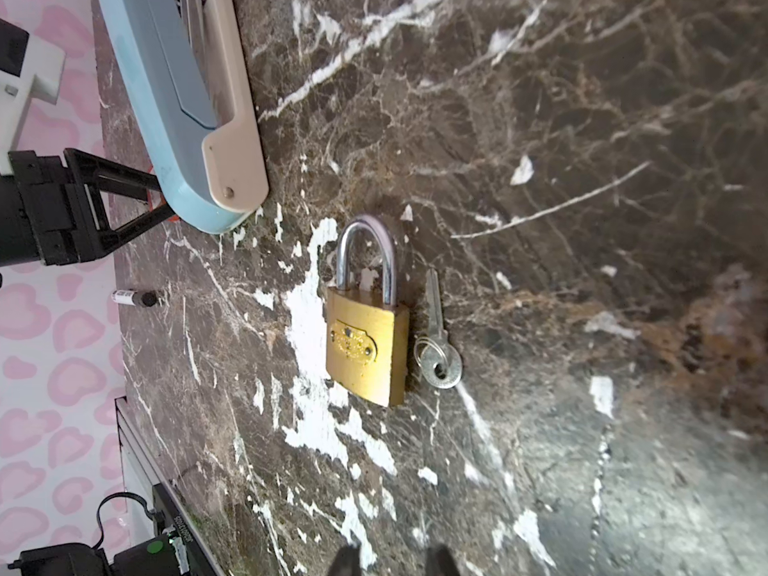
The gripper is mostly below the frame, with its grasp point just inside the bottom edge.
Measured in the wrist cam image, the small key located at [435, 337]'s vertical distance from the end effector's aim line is 0.7 centimetres up.
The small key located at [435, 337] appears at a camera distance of 17.0 centimetres.
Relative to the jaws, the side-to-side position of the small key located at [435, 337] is 2.0 centimetres to the right.
